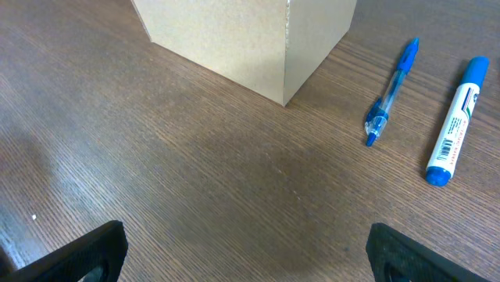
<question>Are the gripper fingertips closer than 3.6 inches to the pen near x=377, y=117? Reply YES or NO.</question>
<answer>NO</answer>
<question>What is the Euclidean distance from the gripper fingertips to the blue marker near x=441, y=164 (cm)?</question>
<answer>16.2 centimetres</answer>
